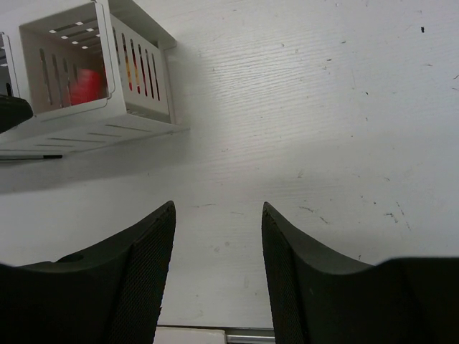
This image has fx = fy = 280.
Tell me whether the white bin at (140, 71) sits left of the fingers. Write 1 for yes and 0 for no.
1
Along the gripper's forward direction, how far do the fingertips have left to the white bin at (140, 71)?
15.7 cm from the fingertips.
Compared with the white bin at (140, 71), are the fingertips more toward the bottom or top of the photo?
The fingertips are closer to the bottom edge than the white bin at (140, 71).
